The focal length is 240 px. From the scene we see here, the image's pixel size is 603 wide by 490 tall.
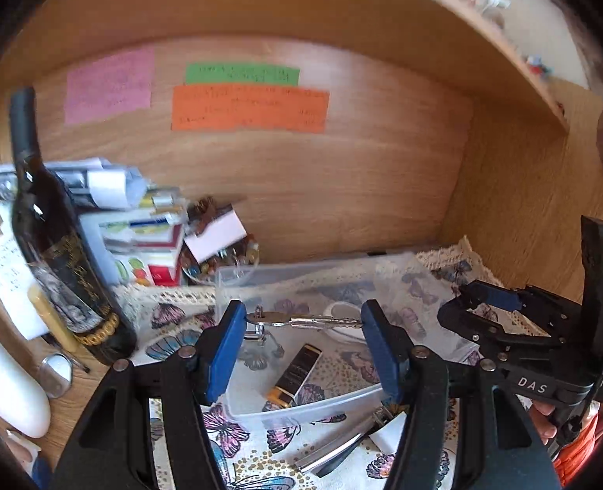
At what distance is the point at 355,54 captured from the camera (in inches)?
9.68

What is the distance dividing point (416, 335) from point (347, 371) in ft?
0.38

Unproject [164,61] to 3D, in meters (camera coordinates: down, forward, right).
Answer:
(-0.222, 0.190, -0.167)

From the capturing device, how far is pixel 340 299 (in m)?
0.32

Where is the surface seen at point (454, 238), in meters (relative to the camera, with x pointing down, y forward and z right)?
(-0.014, 0.440, 0.328)

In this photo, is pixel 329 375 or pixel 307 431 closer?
pixel 307 431

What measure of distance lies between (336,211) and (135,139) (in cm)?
32.7

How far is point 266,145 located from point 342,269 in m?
0.21

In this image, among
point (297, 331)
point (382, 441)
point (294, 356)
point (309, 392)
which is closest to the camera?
point (382, 441)

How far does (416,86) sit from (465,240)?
0.30 metres

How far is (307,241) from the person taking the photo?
1.339 ft

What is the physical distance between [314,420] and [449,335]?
0.733 ft

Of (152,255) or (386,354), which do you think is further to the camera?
(152,255)

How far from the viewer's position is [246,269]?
251mm

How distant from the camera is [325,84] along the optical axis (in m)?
0.27

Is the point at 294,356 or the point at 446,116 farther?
the point at 446,116

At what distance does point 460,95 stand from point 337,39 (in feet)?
0.91

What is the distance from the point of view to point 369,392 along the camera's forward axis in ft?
0.48

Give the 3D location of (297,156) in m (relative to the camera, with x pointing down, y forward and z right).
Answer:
(-0.124, 0.322, -0.006)

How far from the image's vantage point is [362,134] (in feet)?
1.07

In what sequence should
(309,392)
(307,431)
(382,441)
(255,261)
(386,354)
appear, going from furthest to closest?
(255,261) > (309,392) > (307,431) > (382,441) > (386,354)

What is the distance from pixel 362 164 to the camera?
0.35 metres

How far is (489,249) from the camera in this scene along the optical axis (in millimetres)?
352
